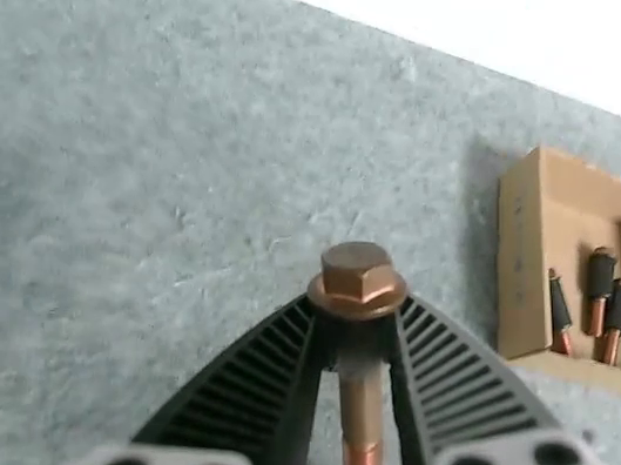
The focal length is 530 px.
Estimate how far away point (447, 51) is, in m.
0.47
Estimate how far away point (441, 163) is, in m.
0.41
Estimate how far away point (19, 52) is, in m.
0.31
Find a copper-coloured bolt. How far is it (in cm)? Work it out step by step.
Location: (358, 282)
Opposite edges: (322, 266), (403, 300)
Span in pixels = √((403 − 322)² + (300 − 266)²) = 88 px
Real span ≈ 1.9 cm
Distance from the camera = focal length × real span ÷ span in pixels = 530 × 1.9 ÷ 88 = 11.4 cm
